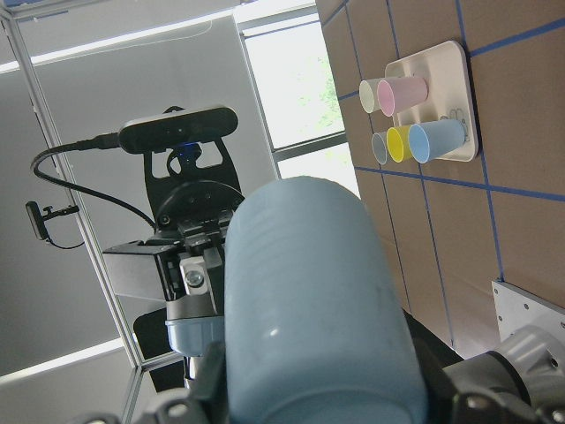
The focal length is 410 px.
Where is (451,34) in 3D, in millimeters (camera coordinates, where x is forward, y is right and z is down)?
(725, 292, -311)

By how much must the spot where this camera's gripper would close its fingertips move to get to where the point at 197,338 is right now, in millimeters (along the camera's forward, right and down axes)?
(93, -67, 20)

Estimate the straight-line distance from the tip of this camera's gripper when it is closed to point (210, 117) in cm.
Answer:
20.1

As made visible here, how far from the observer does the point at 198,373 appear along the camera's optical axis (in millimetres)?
129

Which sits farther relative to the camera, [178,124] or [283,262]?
[178,124]

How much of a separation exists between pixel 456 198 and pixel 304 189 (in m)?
0.81

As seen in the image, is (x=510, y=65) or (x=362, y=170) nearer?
(x=510, y=65)

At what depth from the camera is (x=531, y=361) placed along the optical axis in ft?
2.21

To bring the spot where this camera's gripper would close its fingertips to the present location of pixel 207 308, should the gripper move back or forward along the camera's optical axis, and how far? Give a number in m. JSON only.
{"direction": "forward", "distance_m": 0.077}

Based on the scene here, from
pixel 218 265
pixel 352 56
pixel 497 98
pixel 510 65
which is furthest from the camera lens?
pixel 352 56

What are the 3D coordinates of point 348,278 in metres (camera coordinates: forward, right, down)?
(0.115, 0.017, 0.019)

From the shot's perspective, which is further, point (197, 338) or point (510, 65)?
point (510, 65)

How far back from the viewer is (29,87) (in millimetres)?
1266

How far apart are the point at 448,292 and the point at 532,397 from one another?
39.4 centimetres

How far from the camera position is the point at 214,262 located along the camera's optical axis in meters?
0.23

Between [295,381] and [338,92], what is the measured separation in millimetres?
1363

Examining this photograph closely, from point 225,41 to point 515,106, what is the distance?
2.10 meters

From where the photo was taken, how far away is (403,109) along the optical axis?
86.2 centimetres

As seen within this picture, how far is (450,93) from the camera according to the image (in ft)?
2.54

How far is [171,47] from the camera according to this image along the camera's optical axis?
2367 mm

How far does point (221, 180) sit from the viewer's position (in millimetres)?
324

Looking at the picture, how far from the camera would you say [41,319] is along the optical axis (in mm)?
2514

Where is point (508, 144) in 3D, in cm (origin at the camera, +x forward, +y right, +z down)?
(67.1, 36.3, -10.7)

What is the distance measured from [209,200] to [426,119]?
0.72 m

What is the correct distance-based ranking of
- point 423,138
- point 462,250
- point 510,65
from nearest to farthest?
point 510,65
point 423,138
point 462,250

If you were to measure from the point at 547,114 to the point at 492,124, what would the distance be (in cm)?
12.1

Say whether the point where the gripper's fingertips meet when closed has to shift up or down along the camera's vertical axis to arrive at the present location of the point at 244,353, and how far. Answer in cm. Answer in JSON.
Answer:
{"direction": "up", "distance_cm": 2.1}
